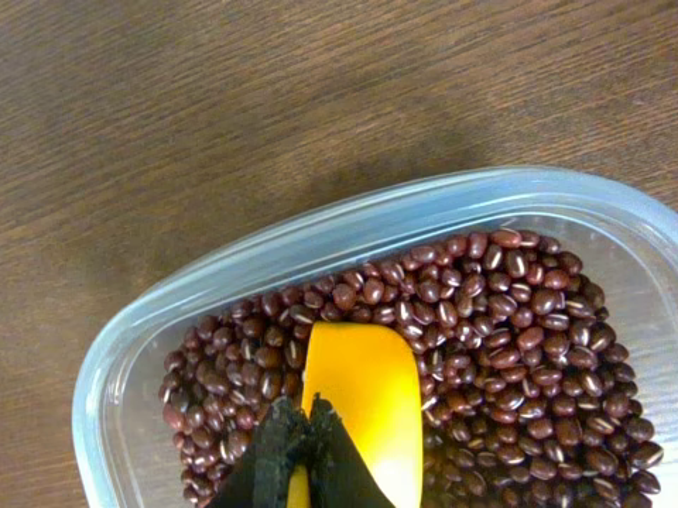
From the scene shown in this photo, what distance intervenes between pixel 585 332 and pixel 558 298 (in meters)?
0.011

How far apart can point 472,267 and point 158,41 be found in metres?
0.159

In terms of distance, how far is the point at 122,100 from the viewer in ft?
0.635

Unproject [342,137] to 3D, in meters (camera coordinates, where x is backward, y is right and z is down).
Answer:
(-0.179, 0.001, -0.045)

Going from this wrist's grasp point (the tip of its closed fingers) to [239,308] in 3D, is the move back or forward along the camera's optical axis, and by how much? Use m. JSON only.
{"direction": "forward", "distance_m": 0.046}

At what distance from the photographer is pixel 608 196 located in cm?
9.7

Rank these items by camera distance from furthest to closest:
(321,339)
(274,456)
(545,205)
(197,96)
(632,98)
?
(197,96) → (632,98) → (321,339) → (545,205) → (274,456)

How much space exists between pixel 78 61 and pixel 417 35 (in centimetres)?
14.8

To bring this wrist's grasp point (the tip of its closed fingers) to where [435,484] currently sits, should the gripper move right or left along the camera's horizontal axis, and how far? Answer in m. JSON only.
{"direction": "right", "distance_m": 0.036}

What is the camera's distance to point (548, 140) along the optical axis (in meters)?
0.168

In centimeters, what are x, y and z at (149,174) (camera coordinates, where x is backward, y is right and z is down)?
(-19.3, -8.2, -3.5)

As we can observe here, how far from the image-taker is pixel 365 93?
0.177 m

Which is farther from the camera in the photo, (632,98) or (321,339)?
(632,98)

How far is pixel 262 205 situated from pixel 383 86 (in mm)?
66

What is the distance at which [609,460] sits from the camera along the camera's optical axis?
0.423 feet

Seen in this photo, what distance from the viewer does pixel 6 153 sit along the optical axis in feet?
0.669

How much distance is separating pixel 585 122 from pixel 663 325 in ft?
0.247

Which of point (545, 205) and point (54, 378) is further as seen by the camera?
point (54, 378)

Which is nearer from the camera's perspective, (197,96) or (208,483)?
(208,483)

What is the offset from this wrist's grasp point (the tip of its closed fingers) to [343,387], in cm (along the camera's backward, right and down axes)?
(-2.0, 0.8, -0.1)

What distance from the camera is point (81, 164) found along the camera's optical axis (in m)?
0.198

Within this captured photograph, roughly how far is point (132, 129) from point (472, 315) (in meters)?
0.158

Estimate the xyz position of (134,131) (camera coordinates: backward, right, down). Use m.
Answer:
(-0.193, -0.089, -0.053)

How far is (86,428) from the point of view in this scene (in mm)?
119

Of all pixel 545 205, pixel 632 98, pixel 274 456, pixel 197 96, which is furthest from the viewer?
pixel 197 96

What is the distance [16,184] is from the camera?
0.668ft

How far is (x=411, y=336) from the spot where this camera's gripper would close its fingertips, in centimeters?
5.0
